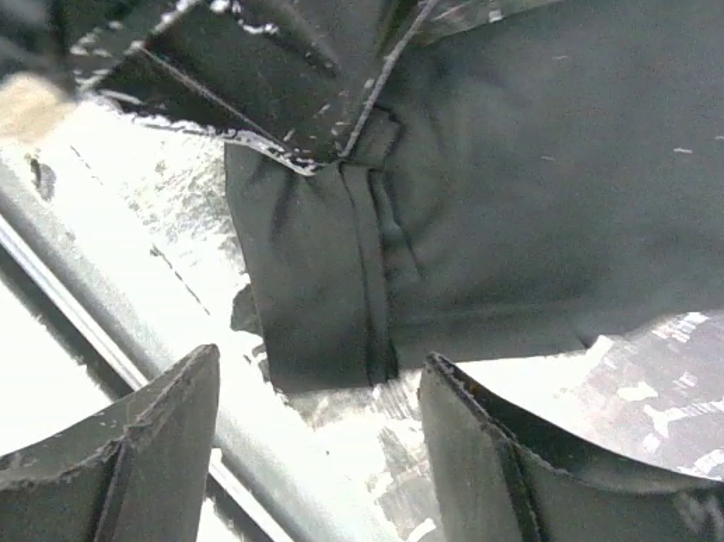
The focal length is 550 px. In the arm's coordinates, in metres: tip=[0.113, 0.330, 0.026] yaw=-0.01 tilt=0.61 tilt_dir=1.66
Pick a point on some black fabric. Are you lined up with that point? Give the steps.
Black fabric: at (573, 181)
Spot straight below the gripper: (316, 361)
Gap right in the picture: about 0.070 m
Gap up in the picture: about 0.048 m
Picture right, in the arm's axes = (cos(yaw), sin(yaw)) = (cos(-0.01), sin(-0.01)) = (1.000, -0.010)
Picture up, in the arm's axes = (-sin(yaw), cos(yaw)) = (0.010, 1.000)
Move = gap right * picture right + gap up * picture up = 0.070 * (1.000, -0.010) + 0.048 * (0.010, 1.000) = (0.070, 0.047) m
New position = tip + move = (0.113, 0.330) + (0.070, 0.047) = (0.183, 0.377) m
Length of the move = sqrt(0.070^2 + 0.047^2) = 0.084 m
Lined up (within 0.02 m)? 0.084 >= 0.02, so no
